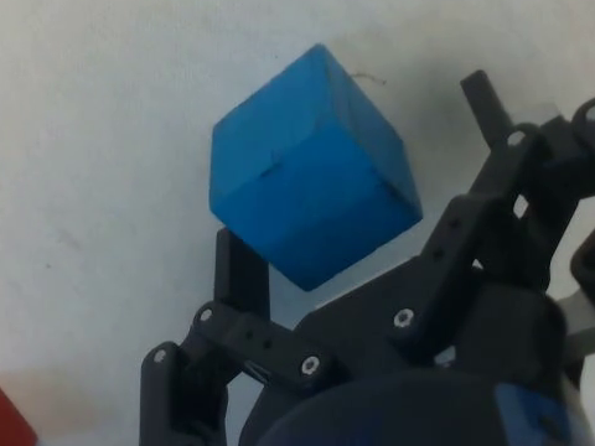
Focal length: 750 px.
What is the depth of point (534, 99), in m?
0.272
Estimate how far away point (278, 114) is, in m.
0.241
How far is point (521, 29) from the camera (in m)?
0.254
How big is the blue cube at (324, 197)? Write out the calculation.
Physical size ≈ 6.9 cm
Endpoints: (247, 99), (369, 254)
Size in the image = √((369 − 247)² + (254 − 99)²) = 197 px
